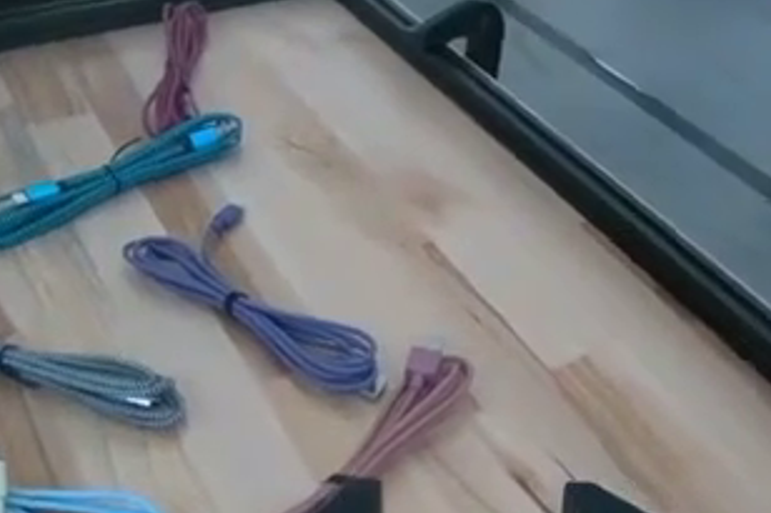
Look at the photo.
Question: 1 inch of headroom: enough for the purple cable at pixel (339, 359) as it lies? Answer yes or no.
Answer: Yes

